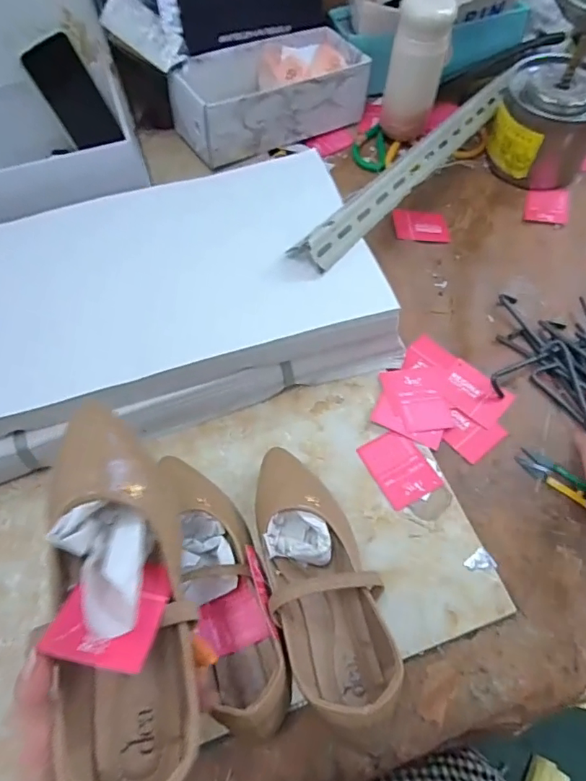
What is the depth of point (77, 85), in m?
0.714
